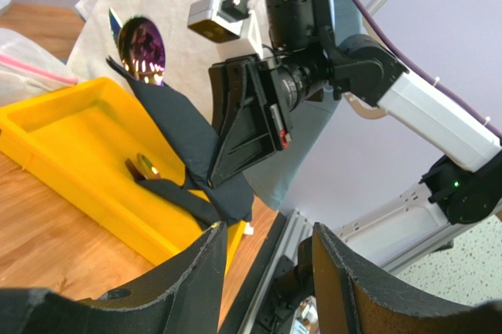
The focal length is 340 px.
lateral gap from the gripper to the utensil seen at 141,52:
10cm left
the utensil seen at 141,52 forward distance from tips along the gripper's axis:
15cm
